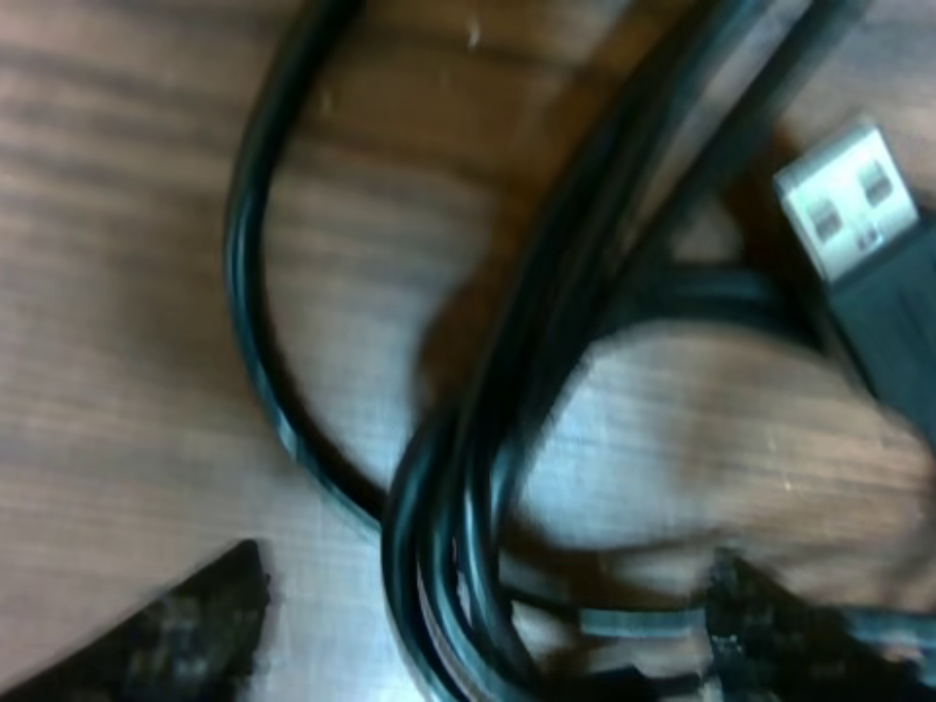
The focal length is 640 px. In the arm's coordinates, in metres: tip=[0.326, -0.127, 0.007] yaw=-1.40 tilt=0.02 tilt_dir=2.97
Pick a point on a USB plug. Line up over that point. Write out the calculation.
USB plug: pixel (901, 303)
Where the gripper would land: (487, 571)
Gap right in the picture ~ 0.047 m
Gap up in the picture ~ 0.047 m
Picture right, in the arm's axes = (cos(yaw), sin(yaw)) = (cos(-1.40), sin(-1.40)) = (0.170, -0.985)
Picture up, in the arm's axes = (-sin(yaw), cos(yaw)) = (0.985, 0.170)
Move = gap right * picture right + gap up * picture up = 0.047 * (0.170, -0.985) + 0.047 * (0.985, 0.170) = (0.054, -0.038) m
Goal = tip + move = (0.326, -0.127) + (0.054, -0.038) = (0.380, -0.165) m
Length of the move = sqrt(0.054**2 + (-0.038)**2) = 0.066 m
Lined up before moving (within 0.02 m)? 0.066 >= 0.02, so no
